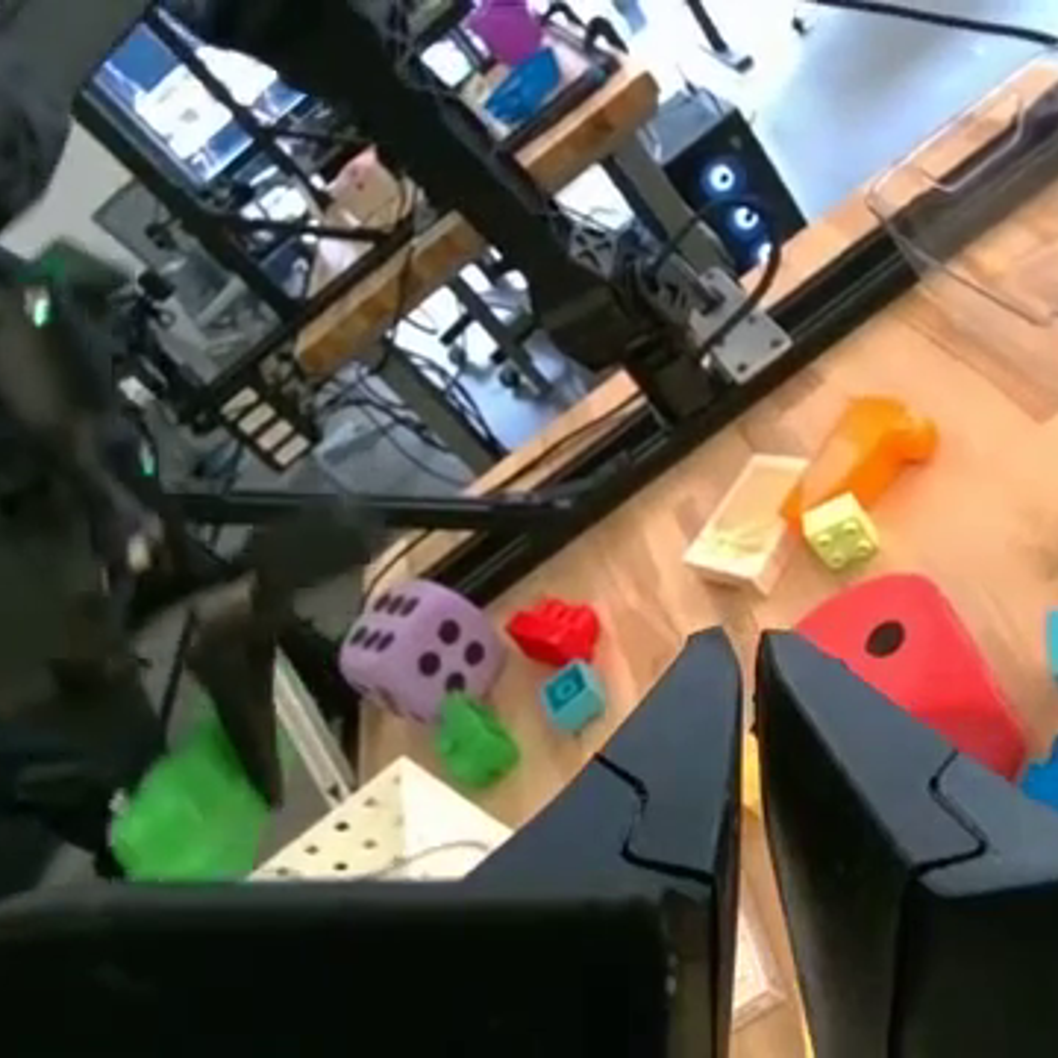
The purple die: how wide? No need to be exact. Write numbers in words. -> Ten centimetres
Let me know the depth of the purple die. No need to be exact. Write numbers in words. -> Sixty-four centimetres
Compute the norm of the vector from the orange block @ (883,439) to the purple die @ (424,648). No need to be exact. Write numbers in words. -> Thirty-three centimetres
